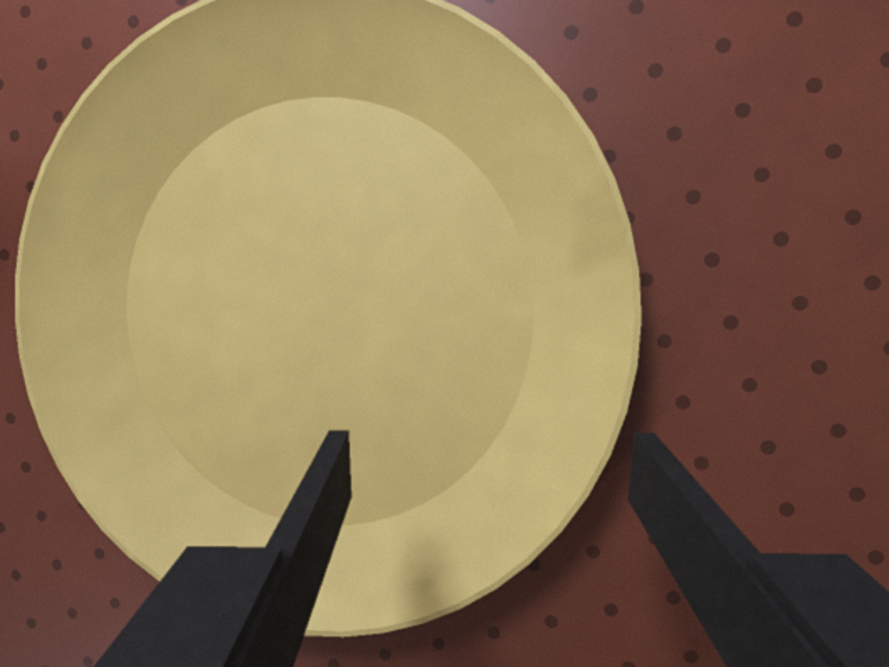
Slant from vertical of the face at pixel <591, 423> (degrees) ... 59 deg
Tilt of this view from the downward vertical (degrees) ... 10 deg
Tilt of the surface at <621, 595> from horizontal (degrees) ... 0 deg
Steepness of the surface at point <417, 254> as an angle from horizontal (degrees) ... 0 deg
